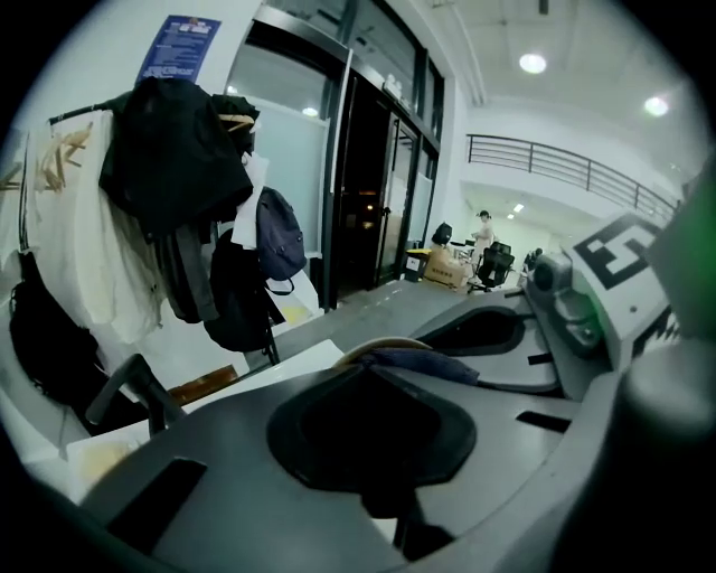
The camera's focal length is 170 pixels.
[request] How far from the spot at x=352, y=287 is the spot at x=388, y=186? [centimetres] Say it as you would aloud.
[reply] one hundred forty-seven centimetres
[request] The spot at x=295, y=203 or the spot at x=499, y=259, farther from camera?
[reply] the spot at x=499, y=259
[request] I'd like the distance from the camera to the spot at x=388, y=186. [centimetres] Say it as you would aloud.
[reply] one hundred ninety-six centimetres
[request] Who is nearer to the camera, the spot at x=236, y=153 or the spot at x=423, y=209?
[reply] the spot at x=236, y=153
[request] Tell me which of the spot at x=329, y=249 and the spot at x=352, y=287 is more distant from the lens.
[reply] the spot at x=352, y=287
